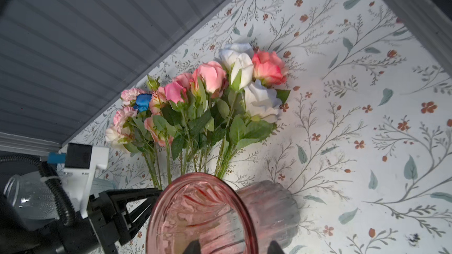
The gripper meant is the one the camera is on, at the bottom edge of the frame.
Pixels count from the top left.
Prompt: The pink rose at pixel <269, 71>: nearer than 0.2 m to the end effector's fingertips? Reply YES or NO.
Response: NO.

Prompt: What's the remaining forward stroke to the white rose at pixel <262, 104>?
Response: 0.243 m.

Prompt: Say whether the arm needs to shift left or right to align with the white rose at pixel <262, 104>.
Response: Right.

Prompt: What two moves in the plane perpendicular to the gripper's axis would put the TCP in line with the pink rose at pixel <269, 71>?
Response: 0.068 m to the right, then 0.065 m up.

